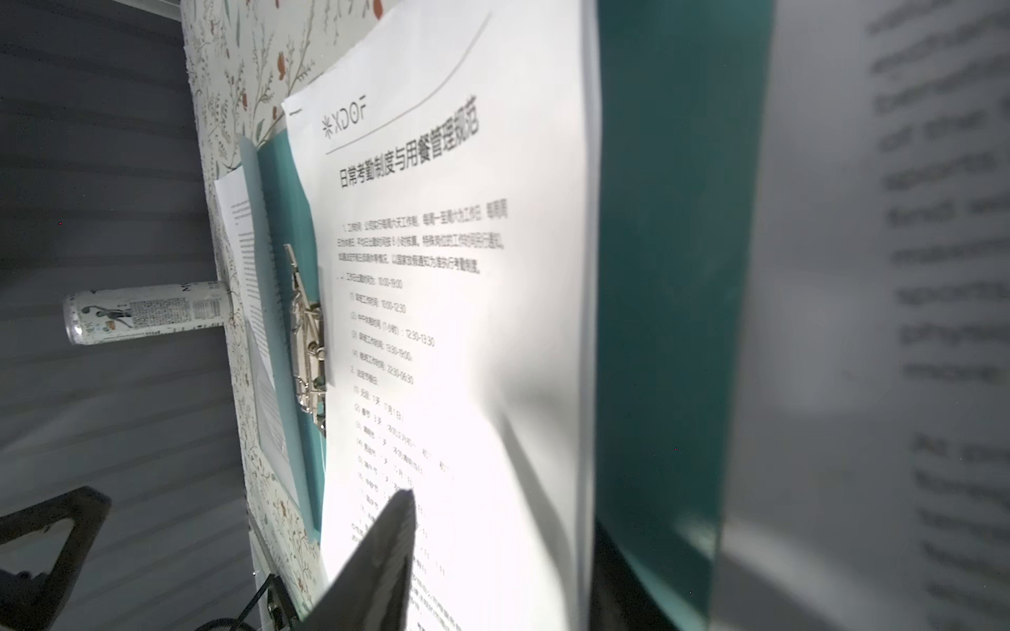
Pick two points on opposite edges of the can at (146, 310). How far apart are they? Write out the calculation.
True size ≈ 5.4 cm
Edge pixels: (143, 287), (150, 335)
Size in the image = √((150 - 143)² + (335 - 287)²) = 49 px
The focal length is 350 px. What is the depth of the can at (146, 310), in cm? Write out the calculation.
Distance from the camera = focal length × true size / size in the image = 350 × 5.4 / 49 = 38.6 cm
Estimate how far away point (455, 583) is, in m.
0.148
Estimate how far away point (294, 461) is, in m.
0.286
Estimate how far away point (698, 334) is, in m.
0.075
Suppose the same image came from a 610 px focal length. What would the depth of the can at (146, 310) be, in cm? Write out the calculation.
Distance from the camera = focal length × true size / size in the image = 610 × 5.4 / 49 = 67.2 cm
